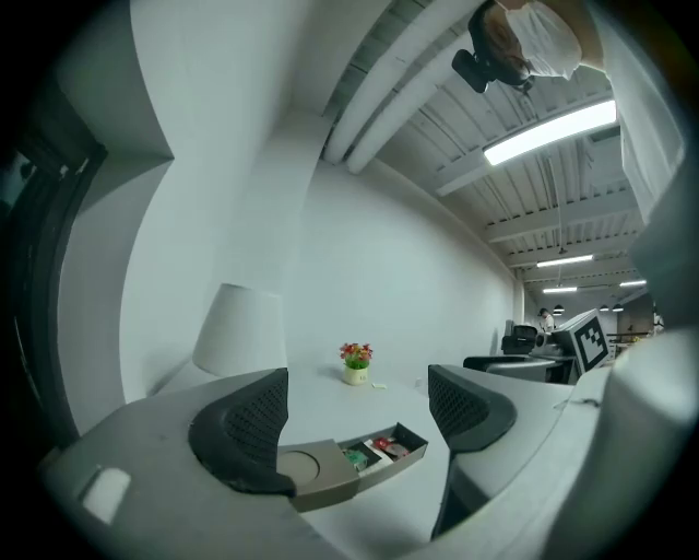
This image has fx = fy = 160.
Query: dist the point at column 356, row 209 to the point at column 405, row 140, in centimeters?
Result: 104.4 centimeters
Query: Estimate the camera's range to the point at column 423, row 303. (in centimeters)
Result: 160.8 centimeters
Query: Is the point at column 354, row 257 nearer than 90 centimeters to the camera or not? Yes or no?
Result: no
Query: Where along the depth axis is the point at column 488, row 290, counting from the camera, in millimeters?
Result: 2289 millimeters
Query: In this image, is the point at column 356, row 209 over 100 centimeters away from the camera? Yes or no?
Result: yes
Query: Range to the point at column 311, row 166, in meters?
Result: 1.005 meters
